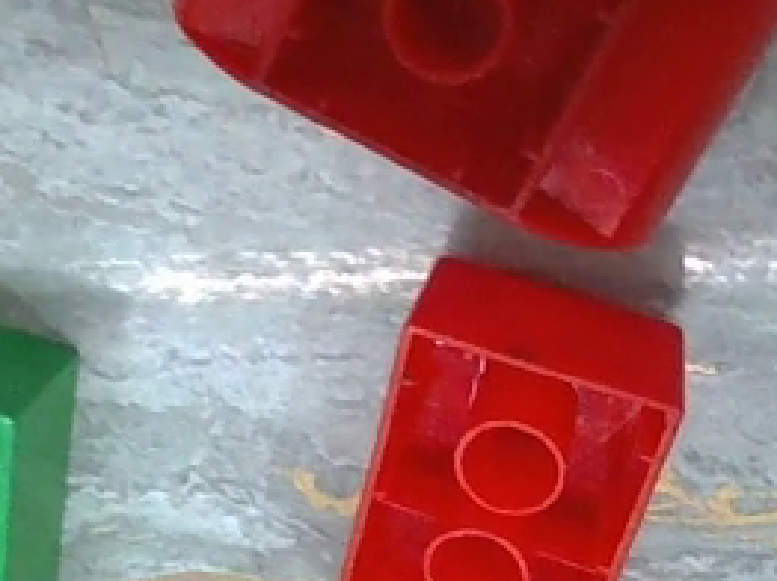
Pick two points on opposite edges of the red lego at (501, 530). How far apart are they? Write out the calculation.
True size ≈ 3.2 cm
Edge pixels: (369, 486), (622, 571)
Size in pixels = √((622 - 369)² + (571 - 486)²) = 267 px
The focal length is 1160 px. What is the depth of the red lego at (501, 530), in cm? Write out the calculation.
Distance from the camera = focal length × true size / size in pixels = 1160 × 3.2 / 267 = 13.9 cm
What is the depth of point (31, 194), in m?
0.162
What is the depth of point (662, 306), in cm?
14.5
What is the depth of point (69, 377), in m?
0.168
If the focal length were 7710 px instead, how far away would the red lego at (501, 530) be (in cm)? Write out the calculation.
Distance from the camera = focal length × true size / size in pixels = 7710 × 3.2 / 267 = 92.4 cm
